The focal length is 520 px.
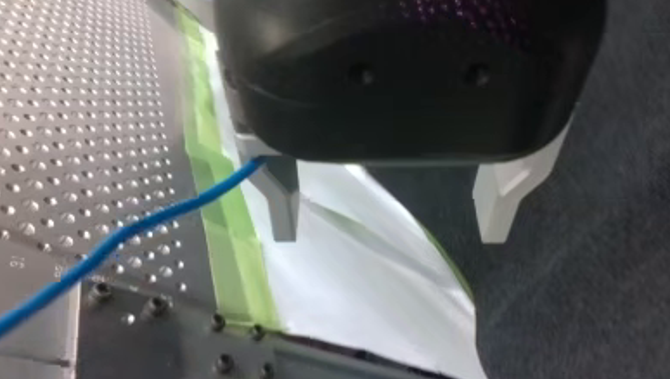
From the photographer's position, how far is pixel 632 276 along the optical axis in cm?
48.9

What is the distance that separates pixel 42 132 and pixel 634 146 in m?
0.57

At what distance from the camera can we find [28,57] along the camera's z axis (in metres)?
0.42

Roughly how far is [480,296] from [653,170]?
270mm

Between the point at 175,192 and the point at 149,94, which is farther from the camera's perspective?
the point at 149,94

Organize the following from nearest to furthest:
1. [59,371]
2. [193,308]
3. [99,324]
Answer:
[59,371]
[99,324]
[193,308]

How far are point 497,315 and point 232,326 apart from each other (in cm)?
36.8

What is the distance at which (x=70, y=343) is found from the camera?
24.6 cm

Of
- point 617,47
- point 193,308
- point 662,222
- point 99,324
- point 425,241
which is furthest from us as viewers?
point 425,241

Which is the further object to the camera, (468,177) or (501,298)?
(468,177)

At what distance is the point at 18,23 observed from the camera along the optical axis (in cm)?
44.9

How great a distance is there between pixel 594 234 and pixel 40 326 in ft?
1.63

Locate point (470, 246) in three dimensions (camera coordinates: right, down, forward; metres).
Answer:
(0.198, 0.084, 0.763)

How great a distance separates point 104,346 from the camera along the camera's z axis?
253 mm

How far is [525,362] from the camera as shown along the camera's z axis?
53.5cm

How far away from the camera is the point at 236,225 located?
0.42 meters

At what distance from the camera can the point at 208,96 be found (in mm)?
613

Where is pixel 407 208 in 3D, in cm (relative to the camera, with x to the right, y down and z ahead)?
(11.7, 3.1, 84.2)

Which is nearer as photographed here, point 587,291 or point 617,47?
point 587,291

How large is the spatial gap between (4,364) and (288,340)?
0.18 m

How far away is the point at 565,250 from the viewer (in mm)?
560

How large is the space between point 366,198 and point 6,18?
474 mm

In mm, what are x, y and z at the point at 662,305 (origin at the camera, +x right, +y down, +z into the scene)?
(293, 104, 463)
